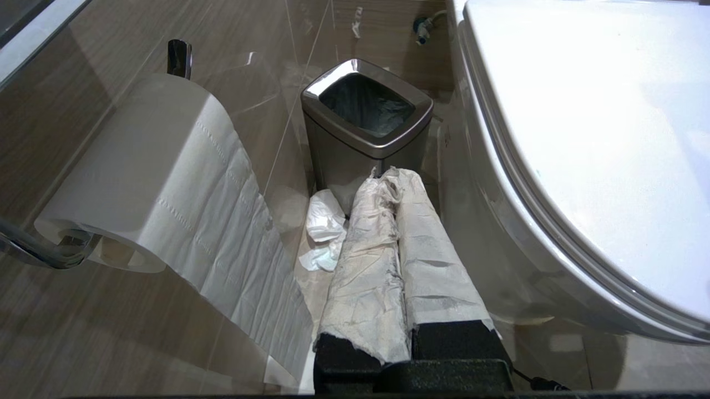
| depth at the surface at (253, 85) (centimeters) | 49.2 |
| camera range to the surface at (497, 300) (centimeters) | 63.8 |
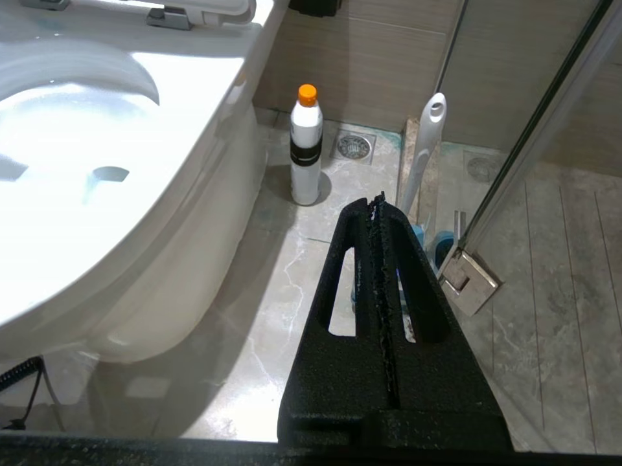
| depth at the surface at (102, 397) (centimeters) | 67.6 |
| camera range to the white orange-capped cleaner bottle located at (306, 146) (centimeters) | 72.1 |
